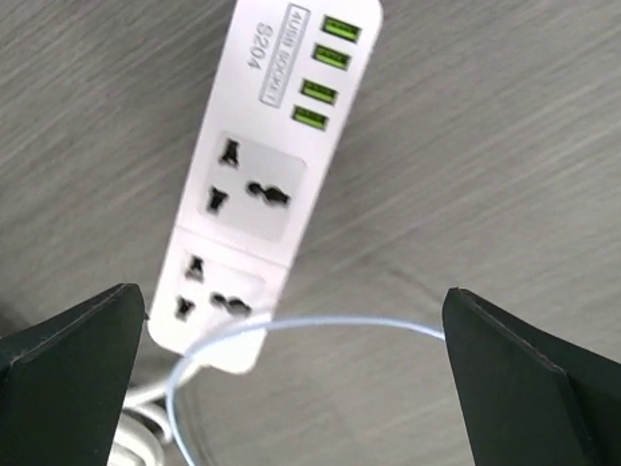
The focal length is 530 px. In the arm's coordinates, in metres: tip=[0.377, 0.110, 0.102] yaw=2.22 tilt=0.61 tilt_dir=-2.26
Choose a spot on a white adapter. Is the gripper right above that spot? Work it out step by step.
White adapter: pixel (305, 26)
Going straight down, the gripper lands at: (324, 227)
Gap right in the picture ≈ -0.003 m
Gap up in the picture ≈ 0.079 m
Picture right, in the arm's axes = (cos(yaw), sin(yaw)) = (cos(2.22), sin(2.22)) = (-0.605, 0.797)
Picture up, in the arm's axes = (-sin(yaw), cos(yaw)) = (-0.797, -0.605)
Move = gap right · picture right + gap up · picture up = -0.003 · (-0.605, 0.797) + 0.079 · (-0.797, -0.605) = (-0.061, -0.050) m
Goal = tip + move = (0.377, 0.110) + (-0.061, -0.050) = (0.316, 0.060) m
Length of the move = √((-0.061)² + (-0.050)²) = 0.079 m
Lined up (within 0.02 m)? 0.079 ≥ 0.02, so no
